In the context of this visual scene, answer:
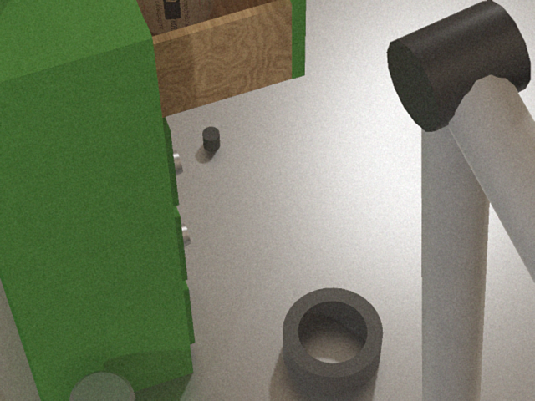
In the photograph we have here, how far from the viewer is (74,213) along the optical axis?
1331 mm

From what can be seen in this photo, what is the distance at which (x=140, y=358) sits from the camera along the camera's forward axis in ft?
5.26

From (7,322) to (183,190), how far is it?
0.26m

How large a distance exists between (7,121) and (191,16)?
0.22m

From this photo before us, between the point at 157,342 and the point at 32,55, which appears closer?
the point at 32,55

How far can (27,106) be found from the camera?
118.3cm

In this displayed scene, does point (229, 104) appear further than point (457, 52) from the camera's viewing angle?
Yes

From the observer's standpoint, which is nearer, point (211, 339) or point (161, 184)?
point (161, 184)

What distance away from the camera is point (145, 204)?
53.49 inches

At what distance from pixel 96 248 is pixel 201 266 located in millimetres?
366

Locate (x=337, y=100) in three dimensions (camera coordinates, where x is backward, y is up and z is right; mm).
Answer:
(-1871, 124, 87)

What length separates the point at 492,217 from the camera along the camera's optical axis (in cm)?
177.8

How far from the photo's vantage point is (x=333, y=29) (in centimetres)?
193.1

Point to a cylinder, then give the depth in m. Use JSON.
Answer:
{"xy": [211, 139], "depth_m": 1.813}

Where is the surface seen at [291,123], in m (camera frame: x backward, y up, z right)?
(-1.854, 0.095, 0.029)

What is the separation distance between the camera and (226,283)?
1735 mm

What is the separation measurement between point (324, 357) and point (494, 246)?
24.6 cm

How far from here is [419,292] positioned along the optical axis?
67.93 inches
